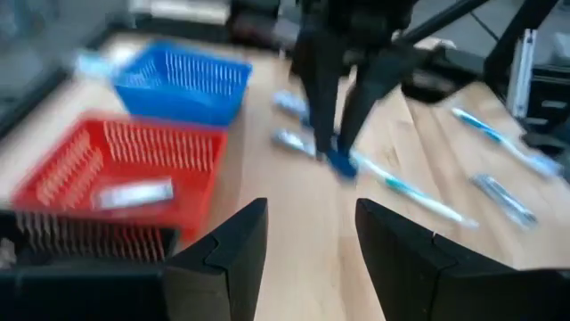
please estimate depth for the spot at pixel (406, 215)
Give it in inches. About 12.9 in.
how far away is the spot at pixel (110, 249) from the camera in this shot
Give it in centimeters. It's about 24.5 cm away.
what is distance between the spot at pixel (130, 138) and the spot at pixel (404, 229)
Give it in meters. Estimated: 0.310 m.
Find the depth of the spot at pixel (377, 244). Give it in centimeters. The depth is 8.6 cm.
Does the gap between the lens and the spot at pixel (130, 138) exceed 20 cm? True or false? True
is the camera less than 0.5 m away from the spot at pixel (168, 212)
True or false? True
